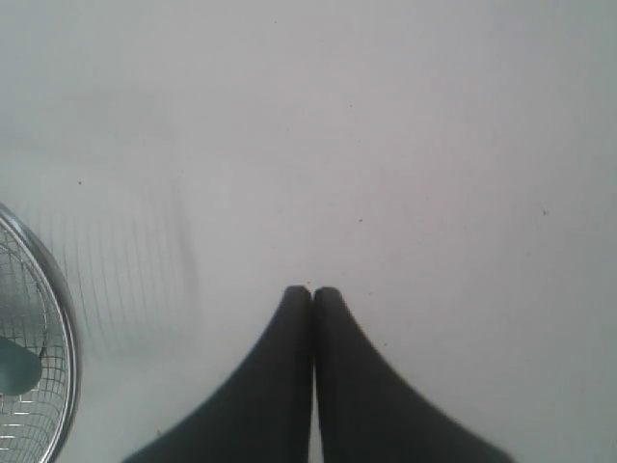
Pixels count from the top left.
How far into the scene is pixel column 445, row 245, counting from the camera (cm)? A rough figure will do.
27 centimetres.
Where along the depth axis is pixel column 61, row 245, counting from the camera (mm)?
280 millimetres.
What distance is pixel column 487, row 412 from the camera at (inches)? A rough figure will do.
11 inches.
